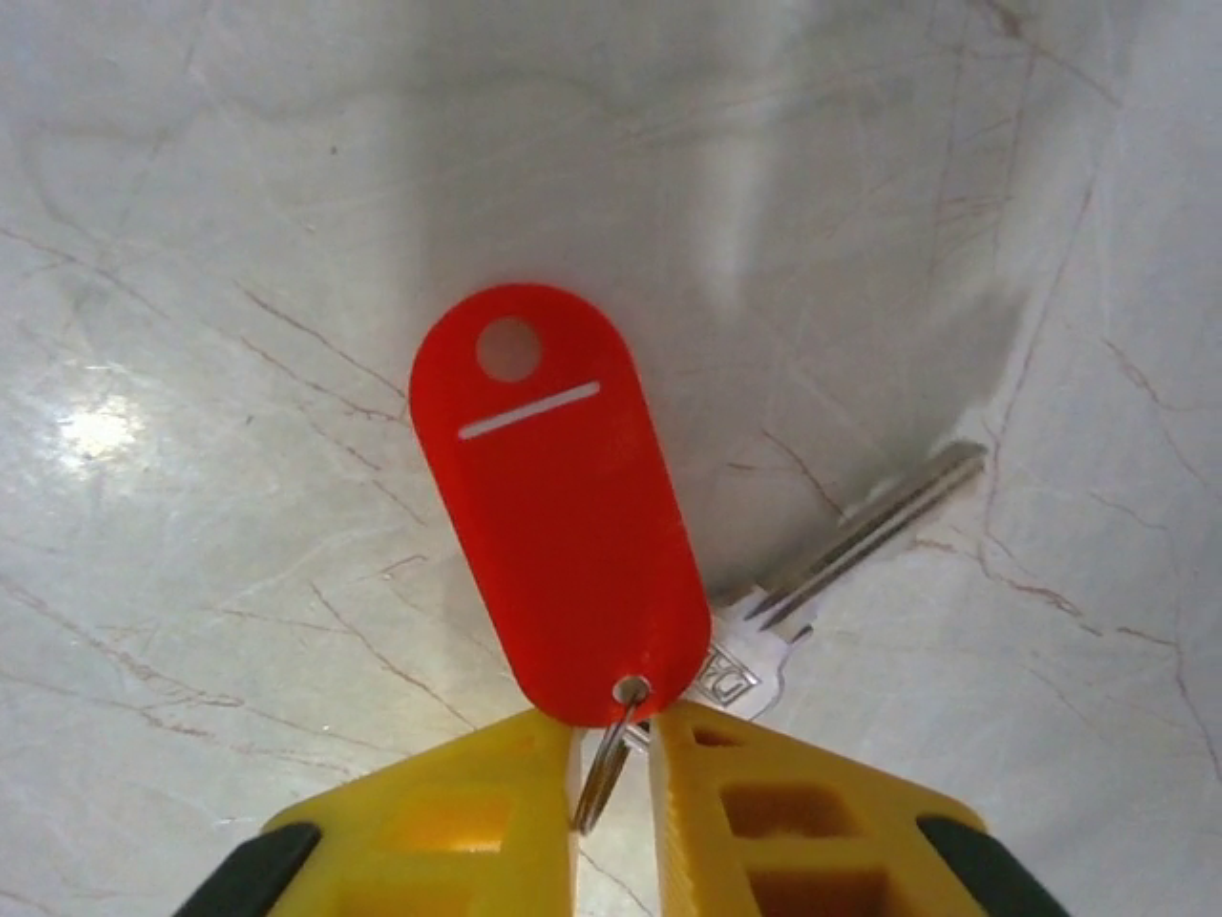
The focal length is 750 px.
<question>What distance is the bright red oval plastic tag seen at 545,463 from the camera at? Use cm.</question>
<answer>Measured from the camera, the bright red oval plastic tag seen at 545,463 is 7.3 centimetres away.</answer>
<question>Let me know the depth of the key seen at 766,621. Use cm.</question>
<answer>In this image, the depth of the key seen at 766,621 is roughly 9.1 centimetres.</answer>
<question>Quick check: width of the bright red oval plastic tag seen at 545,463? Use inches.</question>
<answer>The estimated width of the bright red oval plastic tag seen at 545,463 is 0.9 inches.</answer>
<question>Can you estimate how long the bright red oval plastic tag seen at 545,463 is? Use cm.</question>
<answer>Judging from the image, the bright red oval plastic tag seen at 545,463 is about 4.2 centimetres long.</answer>
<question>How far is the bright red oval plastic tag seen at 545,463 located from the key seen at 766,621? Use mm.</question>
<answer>A straight line from the bright red oval plastic tag seen at 545,463 to the key seen at 766,621 would be 36 millimetres long.</answer>
